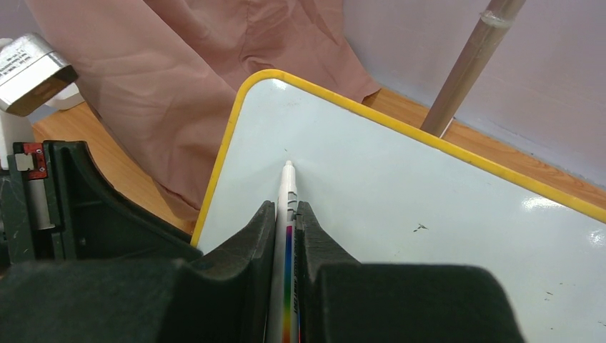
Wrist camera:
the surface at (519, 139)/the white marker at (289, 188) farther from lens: the surface at (519, 139)
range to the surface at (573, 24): 395 millimetres
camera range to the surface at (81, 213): 180 millimetres
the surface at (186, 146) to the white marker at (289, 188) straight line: 157 millimetres
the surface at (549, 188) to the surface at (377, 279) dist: 173 millimetres
